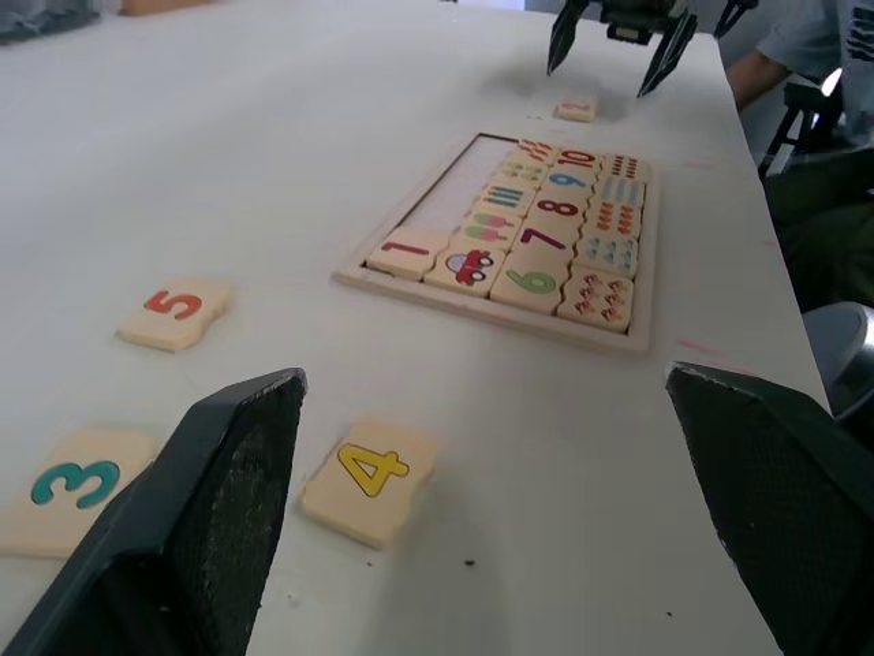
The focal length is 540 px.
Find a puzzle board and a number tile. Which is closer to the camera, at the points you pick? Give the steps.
Puzzle board: pixel (469, 183), depth: about 30.3 cm
Number tile: pixel (178, 315), depth: about 19.6 cm
Compare the depths: 19.6 < 30.3
Closer: number tile
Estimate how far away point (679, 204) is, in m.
0.31
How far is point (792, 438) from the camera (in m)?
0.07
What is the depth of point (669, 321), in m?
0.22
